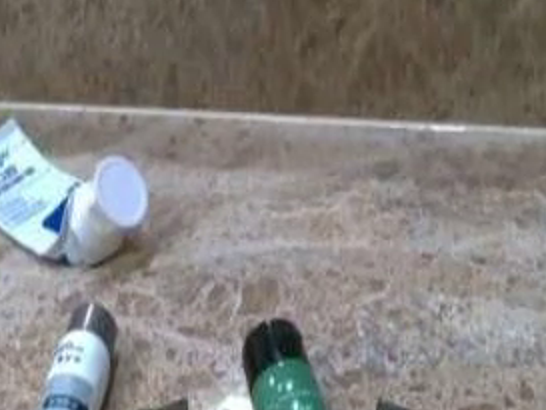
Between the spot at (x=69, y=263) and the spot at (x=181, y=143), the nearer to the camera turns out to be the spot at (x=69, y=263).
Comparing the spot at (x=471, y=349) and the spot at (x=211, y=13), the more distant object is the spot at (x=211, y=13).
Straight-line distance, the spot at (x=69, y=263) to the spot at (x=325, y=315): 0.134 meters.
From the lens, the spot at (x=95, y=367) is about 0.248 meters away.
